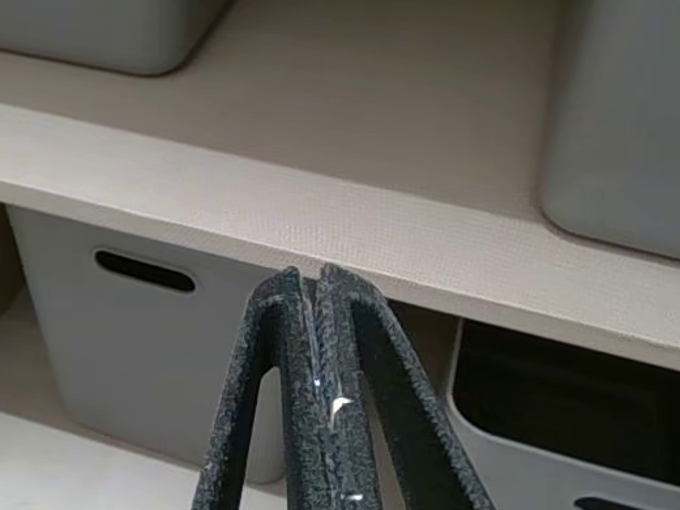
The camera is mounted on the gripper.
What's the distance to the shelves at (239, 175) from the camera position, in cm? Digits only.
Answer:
46.9
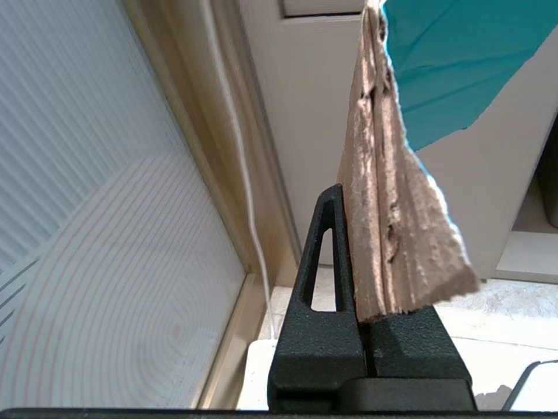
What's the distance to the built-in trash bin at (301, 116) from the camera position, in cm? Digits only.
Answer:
58.2
